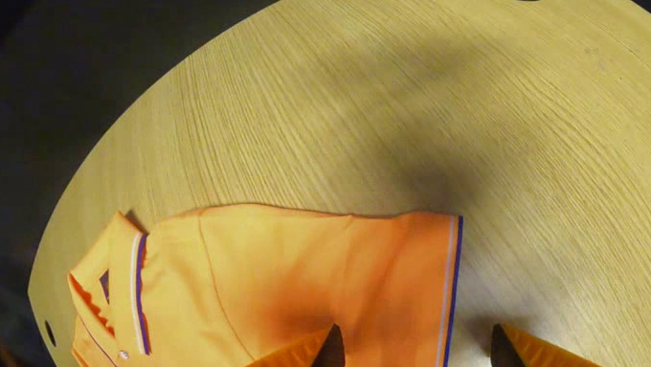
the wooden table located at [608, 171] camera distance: 11.6 cm
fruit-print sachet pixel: No fruit-print sachet in this image
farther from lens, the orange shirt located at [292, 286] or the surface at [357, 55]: The surface at [357, 55]
